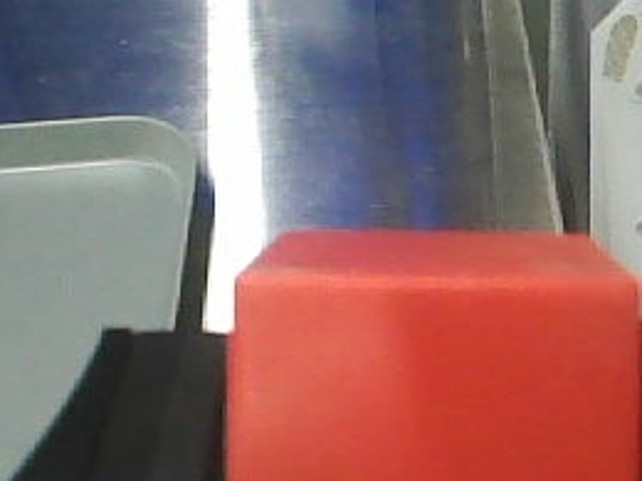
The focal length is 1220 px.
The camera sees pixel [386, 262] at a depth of 0.099 m.
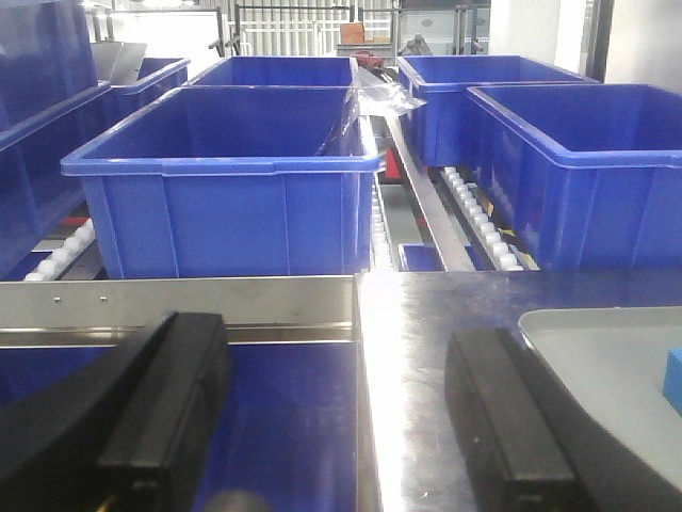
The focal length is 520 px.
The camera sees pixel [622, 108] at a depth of 1.006 m.
